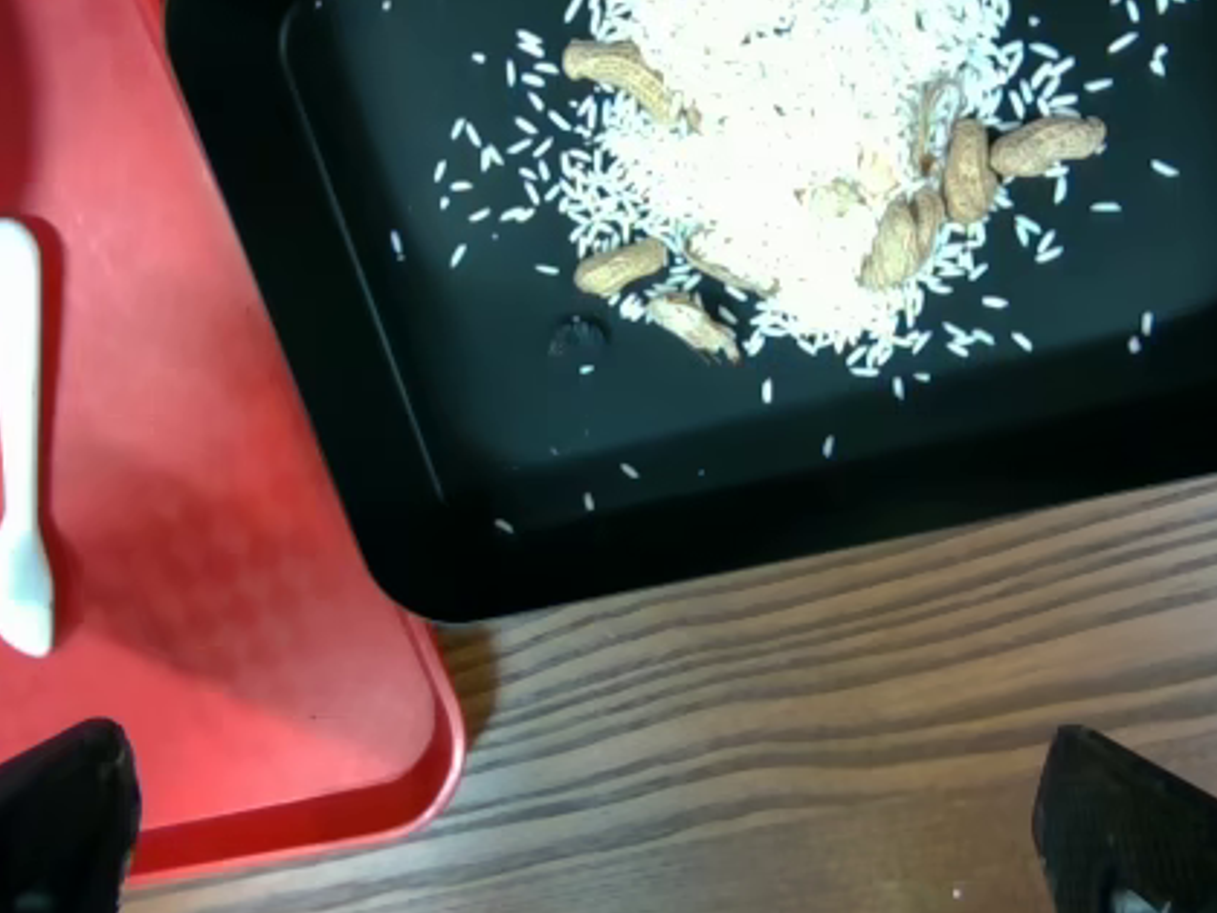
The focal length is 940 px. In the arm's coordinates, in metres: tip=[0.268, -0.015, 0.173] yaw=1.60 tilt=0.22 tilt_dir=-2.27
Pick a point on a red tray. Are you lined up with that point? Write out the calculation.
Red tray: at (241, 647)
Going straight down, the gripper lands at: (693, 370)
Offset right in the image ≈ -0.151 m
Offset up in the image ≈ -0.106 m
Image right, in the arm's axes = (cos(yaw), sin(yaw)) = (cos(1.60), sin(1.60)) = (-0.029, 1.000)
Image up, in the arm's axes = (-sin(yaw), cos(yaw)) = (-1.000, -0.029)
Move = offset right × image right + offset up × image up = -0.151 × (-0.029, 1.000) + (-0.106) × (-1.000, -0.029) = (0.110, -0.148) m
Target = tip + move = (0.268, -0.015) + (0.110, -0.148) = (0.378, -0.163) m
Length of the move = √(0.110² + (-0.148)²) = 0.184 m
Lined up (within 0.02 m)? 0.184 ≥ 0.02, so no
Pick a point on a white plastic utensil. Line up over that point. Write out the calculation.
White plastic utensil: at (10, 566)
Going straight down, the gripper lands at: (693, 370)
Offset right in the image ≈ -0.234 m
Offset up in the image ≈ -0.079 m
Image right, in the arm's axes = (cos(yaw), sin(yaw)) = (cos(1.60), sin(1.60)) = (-0.029, 1.000)
Image up, in the arm's axes = (-sin(yaw), cos(yaw)) = (-1.000, -0.029)
Move = offset right × image right + offset up × image up = -0.234 × (-0.029, 1.000) + (-0.079) × (-1.000, -0.029) = (0.086, -0.232) m
Target = tip + move = (0.268, -0.015) + (0.086, -0.232) = (0.354, -0.247) m
Length of the move = √(0.086² + (-0.232)²) = 0.247 m
Lined up to begin with (within 0.02 m)? 0.247 ≥ 0.02, so no
